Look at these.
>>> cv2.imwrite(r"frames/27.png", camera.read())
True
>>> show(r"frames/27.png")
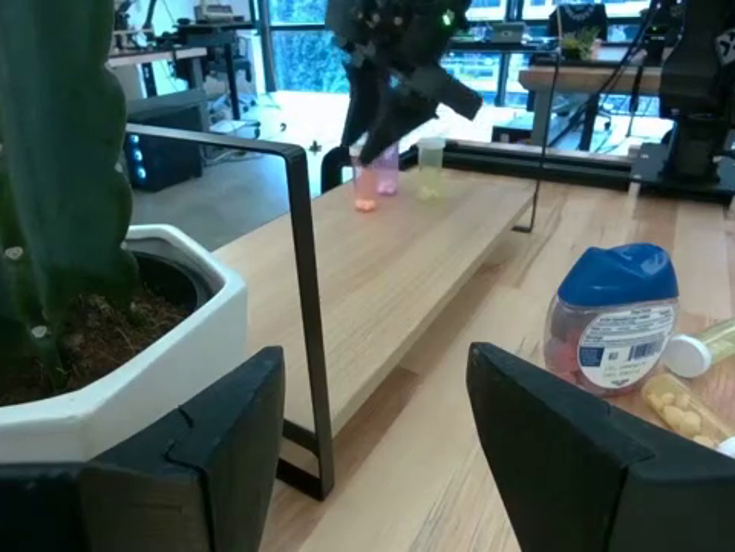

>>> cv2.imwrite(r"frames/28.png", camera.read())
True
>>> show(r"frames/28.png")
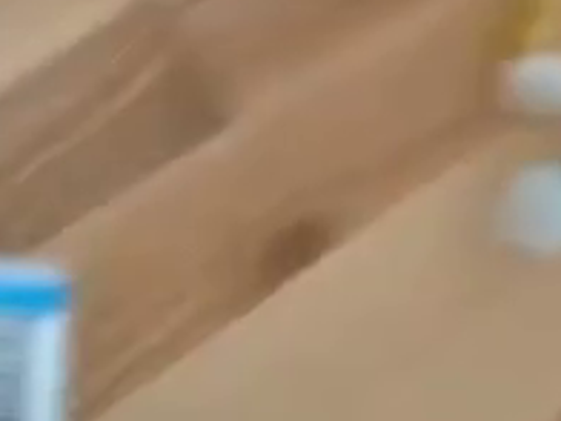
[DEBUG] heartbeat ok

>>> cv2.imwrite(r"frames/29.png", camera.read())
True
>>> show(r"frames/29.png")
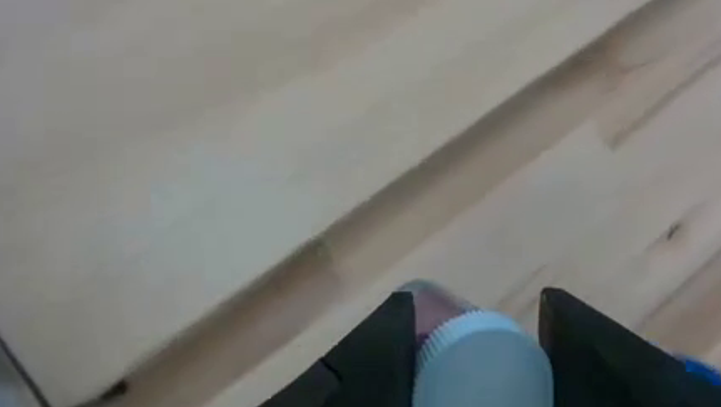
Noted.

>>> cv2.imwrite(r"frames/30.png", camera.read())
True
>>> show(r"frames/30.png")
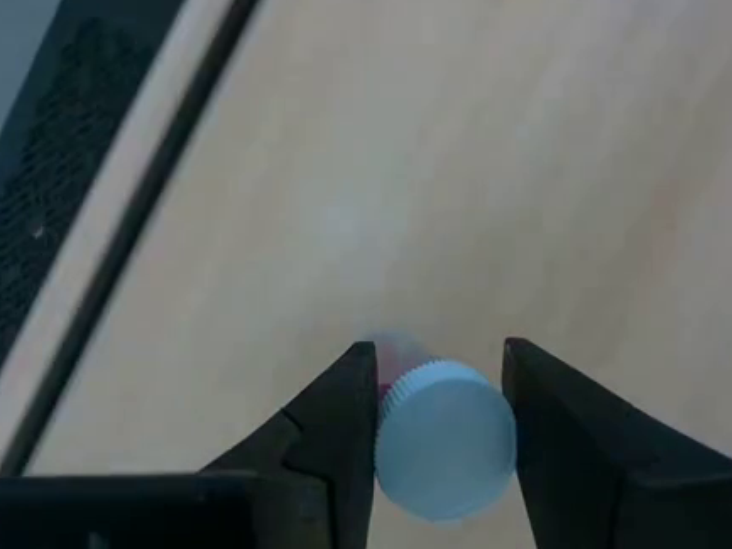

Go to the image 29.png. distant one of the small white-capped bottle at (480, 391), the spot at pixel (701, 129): the spot at pixel (701, 129)
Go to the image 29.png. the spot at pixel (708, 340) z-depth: 255 millimetres
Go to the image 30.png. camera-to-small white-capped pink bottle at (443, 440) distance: 93 millimetres
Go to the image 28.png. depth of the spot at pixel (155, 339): 242 millimetres
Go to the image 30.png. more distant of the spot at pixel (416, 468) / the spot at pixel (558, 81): the spot at pixel (558, 81)
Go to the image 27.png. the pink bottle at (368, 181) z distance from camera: 525 millimetres
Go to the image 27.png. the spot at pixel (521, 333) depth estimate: 390 millimetres
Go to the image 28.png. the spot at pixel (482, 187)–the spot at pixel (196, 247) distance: 95 millimetres
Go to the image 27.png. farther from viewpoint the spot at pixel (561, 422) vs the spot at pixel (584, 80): the spot at pixel (584, 80)
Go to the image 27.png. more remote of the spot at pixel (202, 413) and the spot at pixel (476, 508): the spot at pixel (476, 508)
